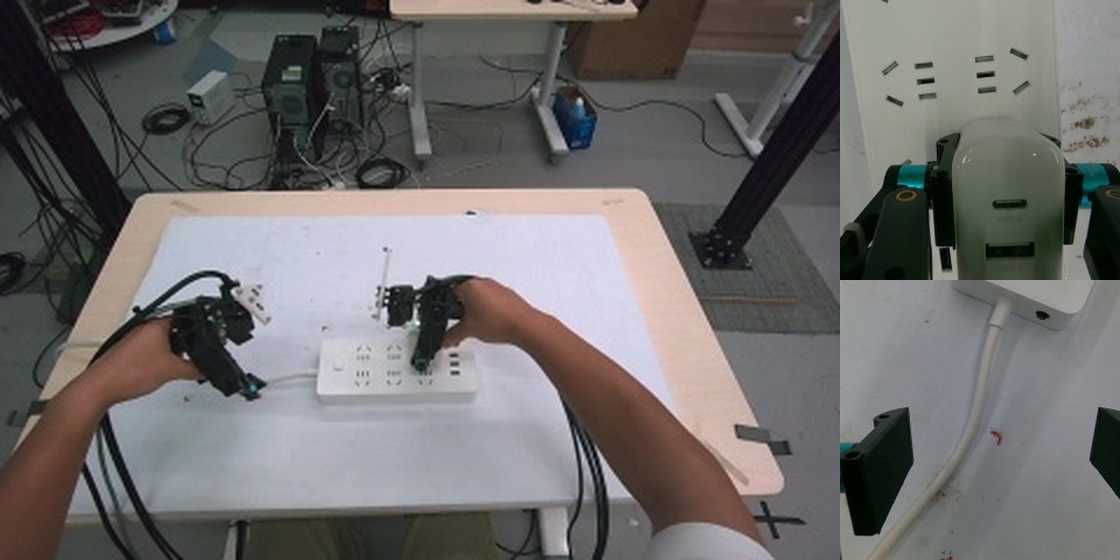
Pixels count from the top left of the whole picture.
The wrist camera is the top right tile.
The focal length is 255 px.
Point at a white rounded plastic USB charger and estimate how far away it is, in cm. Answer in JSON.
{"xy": [1008, 197], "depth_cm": 6.9}
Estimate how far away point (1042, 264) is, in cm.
7.3
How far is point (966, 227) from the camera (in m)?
0.072
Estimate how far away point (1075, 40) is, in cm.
12.9
